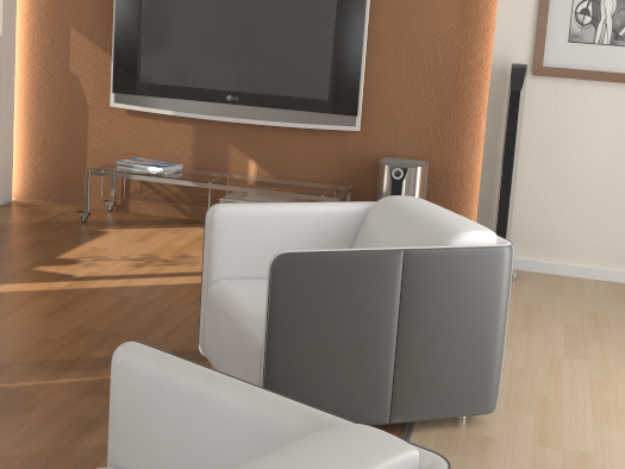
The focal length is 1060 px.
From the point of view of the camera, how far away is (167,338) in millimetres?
4458

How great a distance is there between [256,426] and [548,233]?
4.07m

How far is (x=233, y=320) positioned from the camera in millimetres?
3673

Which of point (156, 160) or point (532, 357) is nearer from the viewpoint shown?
point (532, 357)

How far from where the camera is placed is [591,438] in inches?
147

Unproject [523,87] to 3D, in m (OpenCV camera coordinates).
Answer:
(1.13, -0.79, 5.60)

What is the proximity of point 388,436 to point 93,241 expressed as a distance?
431 centimetres

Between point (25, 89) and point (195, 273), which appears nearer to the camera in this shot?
point (195, 273)

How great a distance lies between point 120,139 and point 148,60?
1.87 feet

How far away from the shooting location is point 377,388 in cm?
356

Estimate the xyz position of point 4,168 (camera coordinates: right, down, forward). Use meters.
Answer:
(-1.96, -0.42, 6.72)

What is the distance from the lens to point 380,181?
6.07 m

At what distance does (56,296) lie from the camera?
491 cm

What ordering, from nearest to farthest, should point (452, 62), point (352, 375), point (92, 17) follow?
point (352, 375) → point (452, 62) → point (92, 17)

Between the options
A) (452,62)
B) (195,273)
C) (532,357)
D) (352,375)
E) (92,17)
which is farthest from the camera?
(92,17)

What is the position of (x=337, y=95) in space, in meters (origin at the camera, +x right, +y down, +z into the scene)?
(0.15, -0.82, 6.22)

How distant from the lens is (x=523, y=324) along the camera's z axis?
16.4 feet

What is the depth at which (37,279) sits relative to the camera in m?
5.17

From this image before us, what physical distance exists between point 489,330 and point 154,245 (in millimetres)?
2766

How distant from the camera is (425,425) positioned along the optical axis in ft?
12.3

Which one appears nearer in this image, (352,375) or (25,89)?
(352,375)

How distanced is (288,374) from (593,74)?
307 cm

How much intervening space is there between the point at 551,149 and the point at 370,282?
8.94ft
